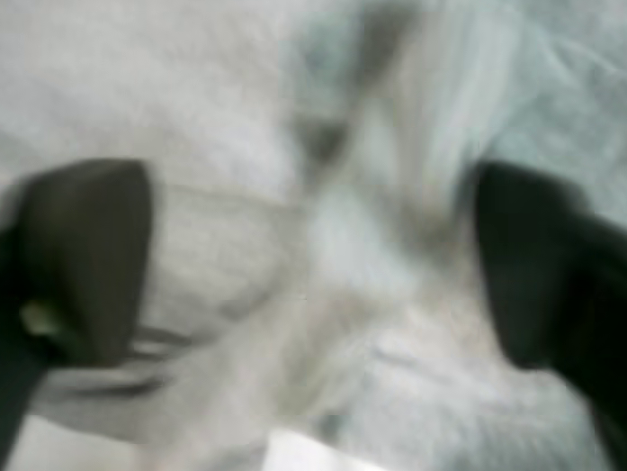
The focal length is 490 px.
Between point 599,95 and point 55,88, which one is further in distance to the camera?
point 55,88

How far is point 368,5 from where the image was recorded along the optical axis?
17.1 cm

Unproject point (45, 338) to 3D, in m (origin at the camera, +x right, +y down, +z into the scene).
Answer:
(-0.042, 0.016, 0.077)

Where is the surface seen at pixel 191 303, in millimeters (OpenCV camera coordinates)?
(-52, 29, 208)

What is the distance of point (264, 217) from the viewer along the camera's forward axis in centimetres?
19.3

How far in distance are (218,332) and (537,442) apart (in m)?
0.123

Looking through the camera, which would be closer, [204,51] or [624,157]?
[624,157]

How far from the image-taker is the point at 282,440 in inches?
7.66

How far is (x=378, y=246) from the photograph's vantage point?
16.8 centimetres

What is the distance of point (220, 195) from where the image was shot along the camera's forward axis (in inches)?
7.85

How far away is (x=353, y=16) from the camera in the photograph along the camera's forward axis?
173mm

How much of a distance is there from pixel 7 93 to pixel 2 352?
9.02 inches

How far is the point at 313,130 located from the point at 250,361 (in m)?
0.093

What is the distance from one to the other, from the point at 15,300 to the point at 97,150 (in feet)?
0.556

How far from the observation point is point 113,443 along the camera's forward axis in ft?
0.756

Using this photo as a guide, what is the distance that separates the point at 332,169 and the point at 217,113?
0.056 m

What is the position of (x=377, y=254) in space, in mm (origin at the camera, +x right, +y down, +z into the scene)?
(22, 6, 169)

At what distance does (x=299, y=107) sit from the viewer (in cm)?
18.5

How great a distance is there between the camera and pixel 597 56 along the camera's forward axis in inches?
5.72

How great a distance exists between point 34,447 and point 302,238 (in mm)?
187
